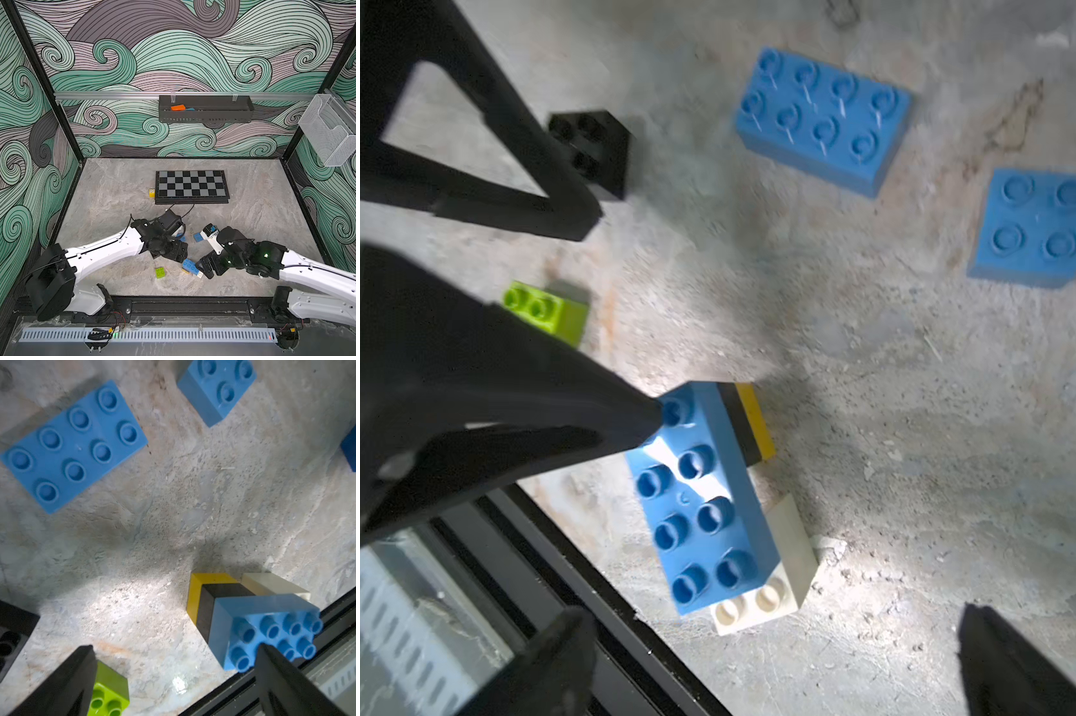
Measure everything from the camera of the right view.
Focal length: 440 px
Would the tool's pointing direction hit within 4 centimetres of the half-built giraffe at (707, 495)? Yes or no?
yes
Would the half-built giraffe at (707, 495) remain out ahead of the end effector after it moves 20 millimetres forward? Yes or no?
yes
